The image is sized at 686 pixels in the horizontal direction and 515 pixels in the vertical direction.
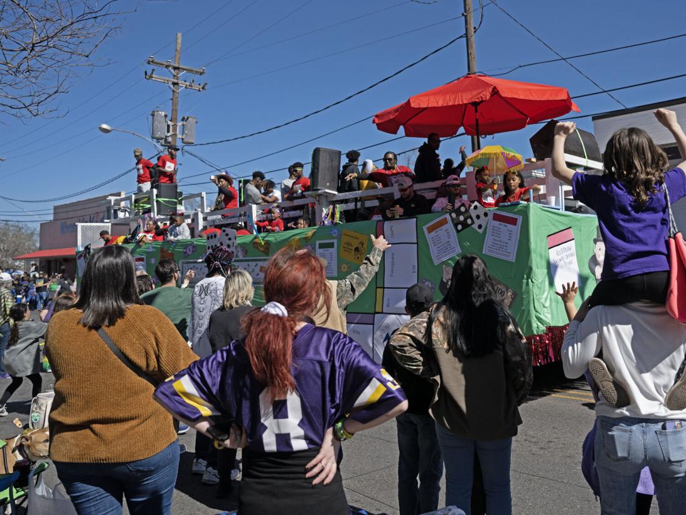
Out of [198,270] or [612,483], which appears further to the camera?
[198,270]

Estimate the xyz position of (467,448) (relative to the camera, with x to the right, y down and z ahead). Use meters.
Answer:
(0.67, 1.02, 3.25)

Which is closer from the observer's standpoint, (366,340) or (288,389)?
(288,389)

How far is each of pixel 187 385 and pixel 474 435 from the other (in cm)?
163

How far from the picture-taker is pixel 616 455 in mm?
2415

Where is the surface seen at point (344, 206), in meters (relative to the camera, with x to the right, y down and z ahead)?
(0.03, -0.78, 9.51)

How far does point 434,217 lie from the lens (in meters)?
7.61

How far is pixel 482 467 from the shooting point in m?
3.26

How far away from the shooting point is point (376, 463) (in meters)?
5.73

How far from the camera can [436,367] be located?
3.23 m

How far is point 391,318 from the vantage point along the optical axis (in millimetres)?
8035

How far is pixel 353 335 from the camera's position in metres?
8.61

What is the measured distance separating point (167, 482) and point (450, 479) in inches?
57.5

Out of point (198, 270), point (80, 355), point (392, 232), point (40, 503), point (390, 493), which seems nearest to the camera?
point (80, 355)

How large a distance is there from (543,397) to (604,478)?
5.97 meters

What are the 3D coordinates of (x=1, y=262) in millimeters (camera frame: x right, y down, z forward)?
(-32794, 453, 59598)

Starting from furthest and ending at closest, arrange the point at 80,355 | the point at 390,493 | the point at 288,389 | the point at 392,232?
the point at 392,232 → the point at 390,493 → the point at 80,355 → the point at 288,389

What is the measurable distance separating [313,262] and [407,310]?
5.90 feet

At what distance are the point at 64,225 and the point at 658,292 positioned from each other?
4481cm

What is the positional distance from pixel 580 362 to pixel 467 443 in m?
0.97

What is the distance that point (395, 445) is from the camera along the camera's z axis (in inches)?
248

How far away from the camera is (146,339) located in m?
2.86

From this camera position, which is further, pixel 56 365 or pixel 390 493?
pixel 390 493
